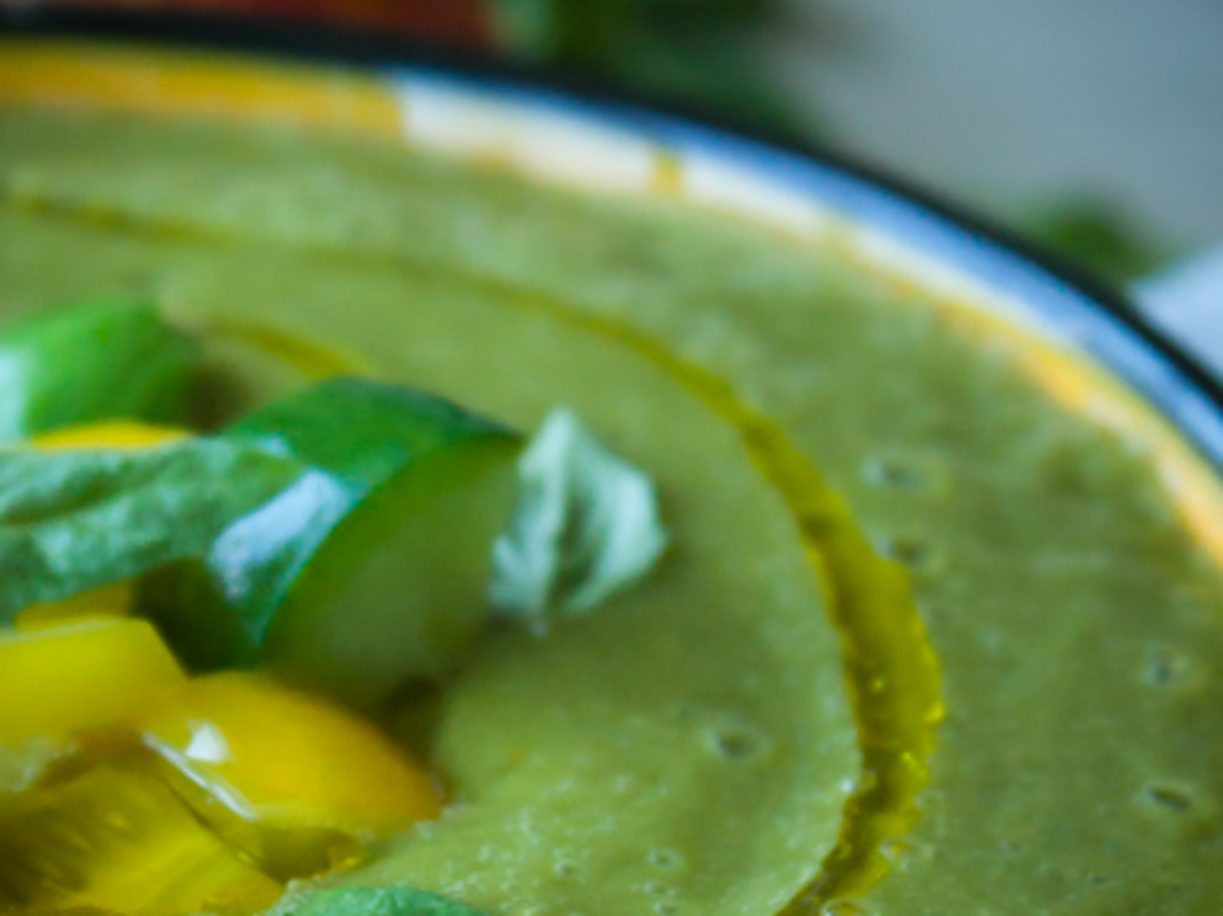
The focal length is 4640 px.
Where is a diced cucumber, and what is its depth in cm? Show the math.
Location: (356, 542)
Edge pixels: (222, 667), (465, 411)
Size in pixels = √((465 − 222)² + (667 − 411)²) = 353 px
Physical size ≈ 2.5 cm
Depth = focal length × physical size ÷ size in pixels = 4640 × 2.5 ÷ 353 = 32.9 cm
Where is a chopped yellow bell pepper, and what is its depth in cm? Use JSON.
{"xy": [110, 850], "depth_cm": 30.6}
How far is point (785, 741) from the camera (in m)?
0.322
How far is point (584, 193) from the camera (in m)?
0.392
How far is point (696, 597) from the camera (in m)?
0.337
